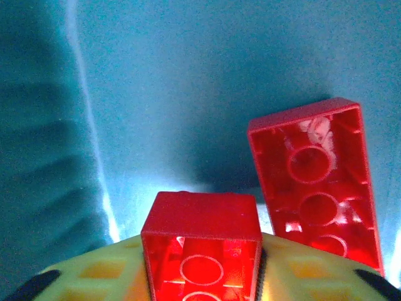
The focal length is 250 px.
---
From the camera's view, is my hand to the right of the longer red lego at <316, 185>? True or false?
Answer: False
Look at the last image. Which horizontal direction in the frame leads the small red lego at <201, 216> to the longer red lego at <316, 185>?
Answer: Right
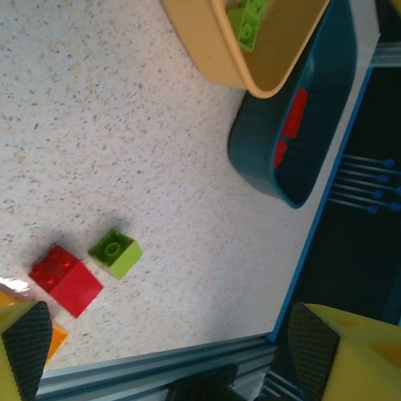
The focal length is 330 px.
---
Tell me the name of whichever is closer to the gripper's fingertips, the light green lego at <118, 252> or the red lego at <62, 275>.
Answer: The red lego
